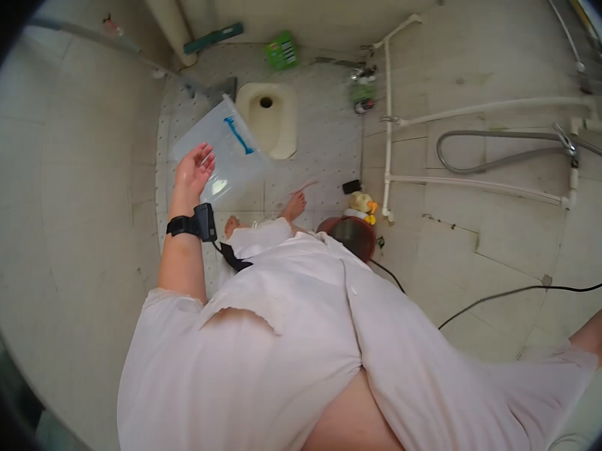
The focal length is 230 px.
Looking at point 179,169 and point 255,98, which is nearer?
point 179,169

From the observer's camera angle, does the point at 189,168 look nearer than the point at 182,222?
No

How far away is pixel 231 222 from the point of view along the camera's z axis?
4.285 ft

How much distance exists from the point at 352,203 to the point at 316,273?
3.637 ft

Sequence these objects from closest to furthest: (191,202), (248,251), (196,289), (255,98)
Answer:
(196,289), (191,202), (248,251), (255,98)

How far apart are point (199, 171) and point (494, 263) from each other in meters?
0.887

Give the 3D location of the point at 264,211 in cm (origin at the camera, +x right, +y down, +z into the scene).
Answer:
(-21.2, -8.5, 135.0)

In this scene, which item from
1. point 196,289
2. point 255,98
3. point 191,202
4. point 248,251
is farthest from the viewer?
point 255,98

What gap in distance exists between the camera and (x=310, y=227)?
1417 mm

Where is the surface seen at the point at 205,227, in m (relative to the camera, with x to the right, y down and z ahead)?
(-0.176, 0.003, 0.398)

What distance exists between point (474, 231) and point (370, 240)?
0.709 metres

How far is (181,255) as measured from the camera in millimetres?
357

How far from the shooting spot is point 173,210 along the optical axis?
417 millimetres

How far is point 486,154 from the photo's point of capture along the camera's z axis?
0.532 metres

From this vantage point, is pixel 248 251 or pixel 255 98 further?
pixel 255 98

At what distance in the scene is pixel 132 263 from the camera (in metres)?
0.906

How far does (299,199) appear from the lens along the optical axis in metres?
1.371

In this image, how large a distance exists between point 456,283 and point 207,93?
4.489ft

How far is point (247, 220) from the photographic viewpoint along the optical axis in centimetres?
136.7

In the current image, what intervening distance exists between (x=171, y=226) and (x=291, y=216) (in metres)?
1.004

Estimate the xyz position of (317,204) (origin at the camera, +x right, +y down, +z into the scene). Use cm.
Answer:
(10.0, -12.9, 139.8)

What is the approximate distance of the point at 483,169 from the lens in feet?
1.798

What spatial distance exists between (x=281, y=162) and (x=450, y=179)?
3.022 ft
